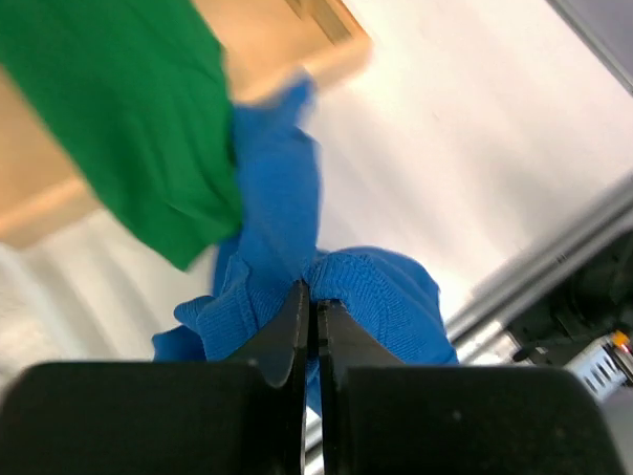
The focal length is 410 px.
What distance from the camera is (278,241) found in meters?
0.17

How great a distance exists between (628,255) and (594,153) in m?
0.20

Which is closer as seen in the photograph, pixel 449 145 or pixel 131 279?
pixel 131 279

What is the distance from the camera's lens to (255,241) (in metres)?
0.18

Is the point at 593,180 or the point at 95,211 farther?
the point at 593,180

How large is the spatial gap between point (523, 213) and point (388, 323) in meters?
0.40

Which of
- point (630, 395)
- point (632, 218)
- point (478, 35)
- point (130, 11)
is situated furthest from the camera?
point (478, 35)

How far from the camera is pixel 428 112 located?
500 millimetres

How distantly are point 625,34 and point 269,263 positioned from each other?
0.66 metres

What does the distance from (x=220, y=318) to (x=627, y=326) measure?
1.197 feet

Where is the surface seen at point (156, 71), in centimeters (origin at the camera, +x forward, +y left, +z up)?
(33.9, 13.2, 13.7)

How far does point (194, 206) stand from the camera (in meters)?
0.39

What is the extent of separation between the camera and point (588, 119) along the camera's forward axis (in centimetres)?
51.2

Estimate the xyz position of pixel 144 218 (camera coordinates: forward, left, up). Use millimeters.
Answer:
(378, 159, 17)

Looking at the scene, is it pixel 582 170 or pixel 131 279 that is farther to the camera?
pixel 582 170

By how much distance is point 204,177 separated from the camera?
387 millimetres

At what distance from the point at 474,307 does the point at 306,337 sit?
0.39m

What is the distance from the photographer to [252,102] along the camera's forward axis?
1.520 feet

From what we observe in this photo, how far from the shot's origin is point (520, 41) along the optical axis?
0.54 meters

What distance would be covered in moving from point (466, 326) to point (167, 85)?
375 mm

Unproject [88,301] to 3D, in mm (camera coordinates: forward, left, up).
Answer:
(419, 234, -66)

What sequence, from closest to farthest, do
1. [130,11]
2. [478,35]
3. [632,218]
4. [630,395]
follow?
[130,11] < [630,395] < [632,218] < [478,35]

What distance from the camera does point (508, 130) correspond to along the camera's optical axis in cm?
50.0
